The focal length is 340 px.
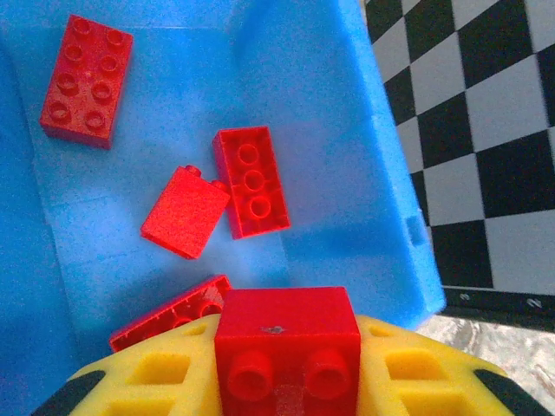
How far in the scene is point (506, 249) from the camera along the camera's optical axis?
0.600 ft

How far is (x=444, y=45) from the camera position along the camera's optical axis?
0.220 metres

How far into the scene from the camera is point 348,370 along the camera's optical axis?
7.2cm

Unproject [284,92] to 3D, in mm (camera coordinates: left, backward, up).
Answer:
(-1, -188, 64)

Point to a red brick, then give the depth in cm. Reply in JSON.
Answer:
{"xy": [286, 325], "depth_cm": 7.4}

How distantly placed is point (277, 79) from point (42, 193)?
14.0 cm

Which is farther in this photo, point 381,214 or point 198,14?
point 198,14

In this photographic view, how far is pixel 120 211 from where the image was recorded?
19.1 cm

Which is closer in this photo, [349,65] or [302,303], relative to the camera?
[302,303]

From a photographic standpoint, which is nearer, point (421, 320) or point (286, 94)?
point (421, 320)

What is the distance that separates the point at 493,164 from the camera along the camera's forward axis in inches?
7.47

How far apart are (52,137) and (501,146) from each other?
24.6cm

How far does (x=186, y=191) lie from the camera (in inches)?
6.92

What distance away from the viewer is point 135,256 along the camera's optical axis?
190 mm

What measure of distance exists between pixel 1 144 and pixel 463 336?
1.083 feet

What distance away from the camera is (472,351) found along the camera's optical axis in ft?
0.930

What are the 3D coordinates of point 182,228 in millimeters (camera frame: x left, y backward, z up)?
(50, -172, -10)

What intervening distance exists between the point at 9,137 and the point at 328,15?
0.482 feet
